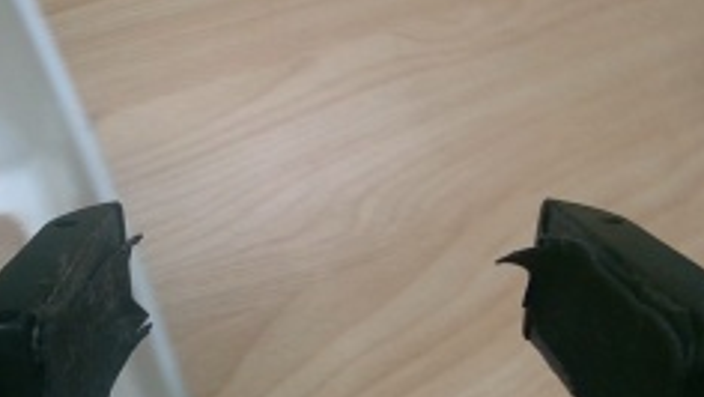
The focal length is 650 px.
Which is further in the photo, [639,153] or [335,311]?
[639,153]

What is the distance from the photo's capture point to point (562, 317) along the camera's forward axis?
0.323 feet

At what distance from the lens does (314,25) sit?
30.6cm

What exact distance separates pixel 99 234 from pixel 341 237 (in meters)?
0.176

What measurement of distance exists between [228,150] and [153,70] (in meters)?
0.048

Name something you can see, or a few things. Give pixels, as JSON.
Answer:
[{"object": "white bin", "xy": [28, 67]}]

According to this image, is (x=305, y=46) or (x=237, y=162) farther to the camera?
(x=305, y=46)

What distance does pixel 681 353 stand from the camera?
0.074 meters

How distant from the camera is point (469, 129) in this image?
305mm

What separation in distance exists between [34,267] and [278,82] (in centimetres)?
21.6

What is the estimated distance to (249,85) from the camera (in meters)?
0.282

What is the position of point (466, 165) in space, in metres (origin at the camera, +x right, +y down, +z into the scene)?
(0.050, -0.014, 0.296)

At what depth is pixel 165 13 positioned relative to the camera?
11.25 inches

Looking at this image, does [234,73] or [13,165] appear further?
[234,73]

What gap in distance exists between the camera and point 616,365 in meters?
0.085

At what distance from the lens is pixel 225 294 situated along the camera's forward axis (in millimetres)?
240

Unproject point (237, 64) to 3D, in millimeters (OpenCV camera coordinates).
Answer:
(-51, -58, 285)
